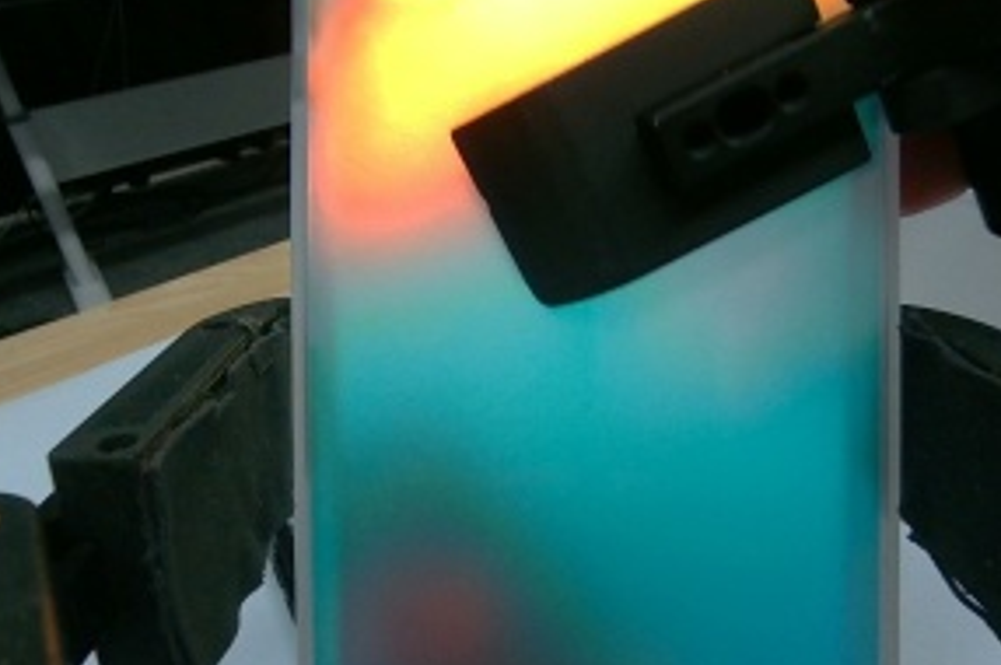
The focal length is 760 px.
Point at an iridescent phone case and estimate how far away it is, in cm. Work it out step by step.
Pixel: (596, 526)
Edge pixels: (299, 322), (887, 322)
Span in pixels = 887 - 299 = 588 px
Actual span: about 6.4 cm
Distance from the camera = focal length * actual span / span in pixels = 760 * 6.4 / 588 = 8.3 cm
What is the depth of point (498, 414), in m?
0.082
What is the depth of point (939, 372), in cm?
8.4
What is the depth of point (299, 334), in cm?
8.5
